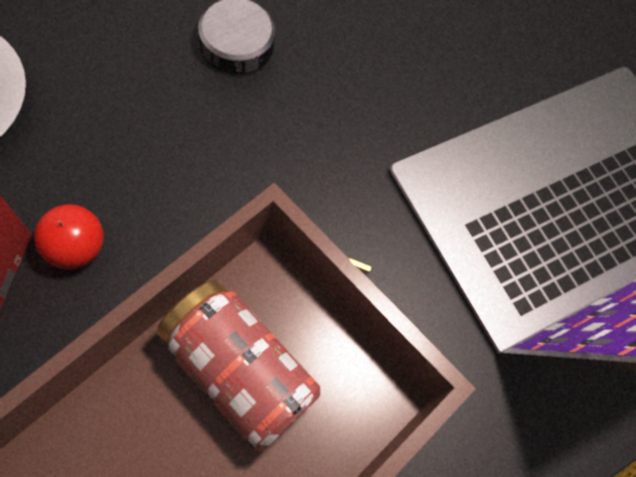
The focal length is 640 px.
Question: farther from camera: the can near (237,36) than the jar near (238,363)?
Answer: Yes.

Question: I need to know if the laptop near (541,224) is closer than 200 centimeters to the camera.
Answer: Yes.

Question: how far away is the jar near (238,363) from the can near (237,36)
Give it in cm. Digits only.
Answer: 37.1

